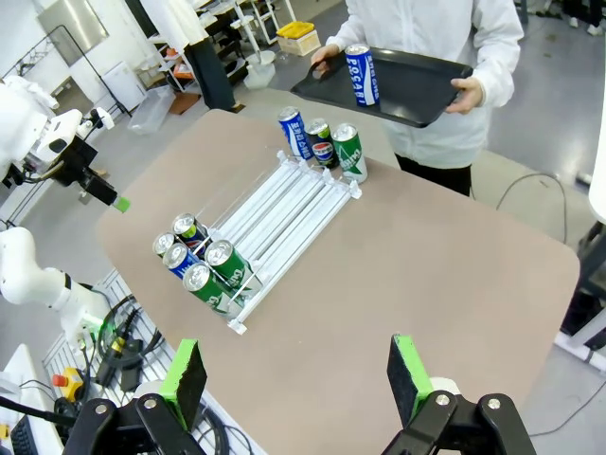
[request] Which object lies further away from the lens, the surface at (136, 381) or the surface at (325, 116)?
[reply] the surface at (325, 116)
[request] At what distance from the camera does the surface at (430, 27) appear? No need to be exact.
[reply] 0.6 meters
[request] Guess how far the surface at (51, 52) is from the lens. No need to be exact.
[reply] 2.7 meters
